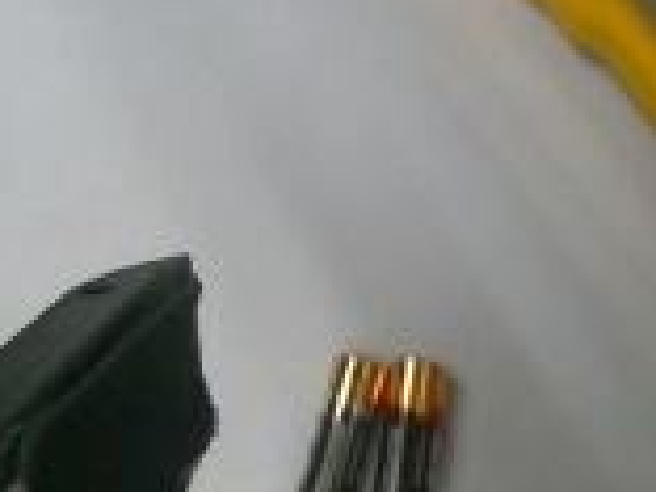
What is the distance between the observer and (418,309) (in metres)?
0.243

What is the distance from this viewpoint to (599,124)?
0.847 ft

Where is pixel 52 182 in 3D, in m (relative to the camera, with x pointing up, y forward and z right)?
(0.017, 0.267, -0.074)

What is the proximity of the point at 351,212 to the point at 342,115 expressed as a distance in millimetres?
31

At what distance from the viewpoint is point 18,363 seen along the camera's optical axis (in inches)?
3.07

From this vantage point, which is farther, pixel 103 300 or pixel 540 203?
pixel 540 203

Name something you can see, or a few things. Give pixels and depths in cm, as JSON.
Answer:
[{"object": "batteries", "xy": [372, 456], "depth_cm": 22.2}]

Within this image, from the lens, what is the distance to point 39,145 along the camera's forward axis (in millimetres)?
272

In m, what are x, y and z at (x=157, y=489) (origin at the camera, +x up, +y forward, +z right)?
(-0.023, 0.087, -0.015)

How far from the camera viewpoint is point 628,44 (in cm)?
24.0

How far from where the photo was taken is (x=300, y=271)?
0.250 m

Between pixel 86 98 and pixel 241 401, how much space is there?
0.101m

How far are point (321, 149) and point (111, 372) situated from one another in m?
0.188

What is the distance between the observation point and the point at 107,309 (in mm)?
86

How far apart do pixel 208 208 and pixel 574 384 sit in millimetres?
110

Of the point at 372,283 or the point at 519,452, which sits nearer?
the point at 519,452

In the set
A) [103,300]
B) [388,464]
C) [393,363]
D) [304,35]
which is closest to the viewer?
[103,300]

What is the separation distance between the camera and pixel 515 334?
0.238 meters
